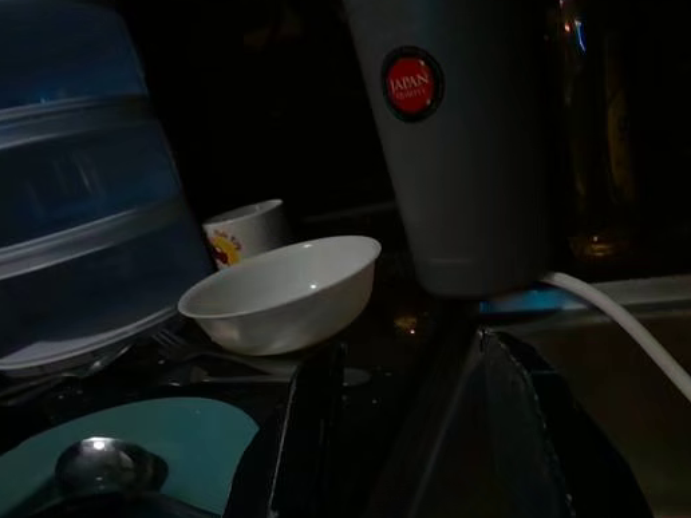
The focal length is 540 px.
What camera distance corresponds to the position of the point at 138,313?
1.678 ft

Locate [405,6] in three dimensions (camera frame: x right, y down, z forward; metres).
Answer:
(0.039, -0.165, 0.350)

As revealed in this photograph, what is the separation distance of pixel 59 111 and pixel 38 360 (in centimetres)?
21.4

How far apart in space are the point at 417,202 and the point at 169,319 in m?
0.259

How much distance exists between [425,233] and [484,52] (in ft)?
0.436

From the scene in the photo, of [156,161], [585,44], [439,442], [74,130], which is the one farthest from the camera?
[156,161]

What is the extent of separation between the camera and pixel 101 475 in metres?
0.264

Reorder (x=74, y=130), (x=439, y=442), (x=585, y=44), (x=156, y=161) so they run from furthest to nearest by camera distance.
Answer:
(x=156, y=161) > (x=74, y=130) > (x=585, y=44) > (x=439, y=442)

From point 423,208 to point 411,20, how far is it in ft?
0.420

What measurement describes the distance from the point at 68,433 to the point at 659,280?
400 mm

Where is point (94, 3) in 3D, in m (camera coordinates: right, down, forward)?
(-0.225, -0.229, 0.496)

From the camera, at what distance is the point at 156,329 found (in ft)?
1.604

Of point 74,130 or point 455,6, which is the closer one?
point 455,6

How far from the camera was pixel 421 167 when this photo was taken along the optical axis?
38.7 cm

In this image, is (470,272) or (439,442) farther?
(470,272)

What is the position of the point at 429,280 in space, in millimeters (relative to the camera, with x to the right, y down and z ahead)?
(66, 16, 421)

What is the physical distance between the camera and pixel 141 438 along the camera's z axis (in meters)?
0.296

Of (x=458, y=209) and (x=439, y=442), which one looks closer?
(x=439, y=442)

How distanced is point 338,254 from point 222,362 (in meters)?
0.129

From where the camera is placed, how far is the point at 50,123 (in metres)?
0.453

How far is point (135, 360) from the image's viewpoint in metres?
0.450

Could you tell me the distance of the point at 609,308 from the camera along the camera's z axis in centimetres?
36.7

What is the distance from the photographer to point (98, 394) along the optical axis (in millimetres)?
404
